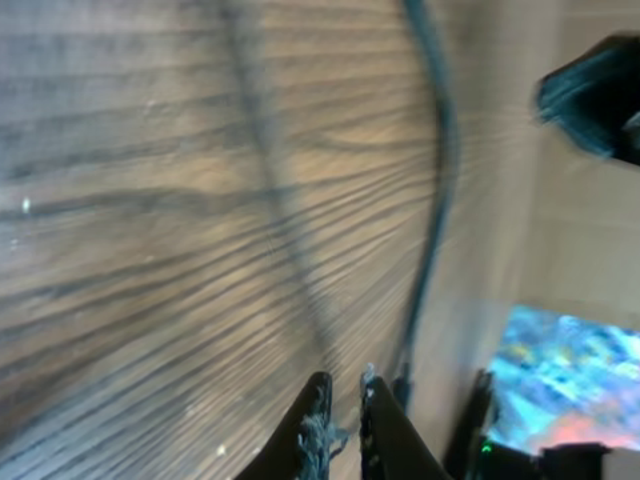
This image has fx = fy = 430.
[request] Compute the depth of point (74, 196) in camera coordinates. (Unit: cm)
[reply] 7.8 centimeters
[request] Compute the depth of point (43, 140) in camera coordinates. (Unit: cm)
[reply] 7.2 centimeters
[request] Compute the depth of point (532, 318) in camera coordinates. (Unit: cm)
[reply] 98.7 centimeters
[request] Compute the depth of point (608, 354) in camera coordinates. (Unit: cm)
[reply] 92.4 centimeters
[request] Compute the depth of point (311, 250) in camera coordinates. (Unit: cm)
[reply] 14.9 centimeters
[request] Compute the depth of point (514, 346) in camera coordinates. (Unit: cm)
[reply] 102.9 centimeters
